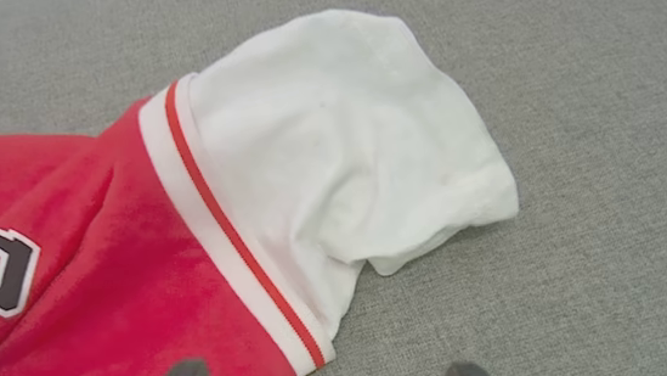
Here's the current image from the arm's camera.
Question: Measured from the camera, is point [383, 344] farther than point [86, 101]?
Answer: No.

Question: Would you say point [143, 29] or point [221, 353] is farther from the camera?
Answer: Point [143, 29] is more distant.

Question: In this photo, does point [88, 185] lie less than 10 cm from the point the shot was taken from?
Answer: No.

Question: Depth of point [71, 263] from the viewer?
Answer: Close to 19.7 cm.

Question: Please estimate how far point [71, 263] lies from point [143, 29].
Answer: Best guess: 17.8 cm.

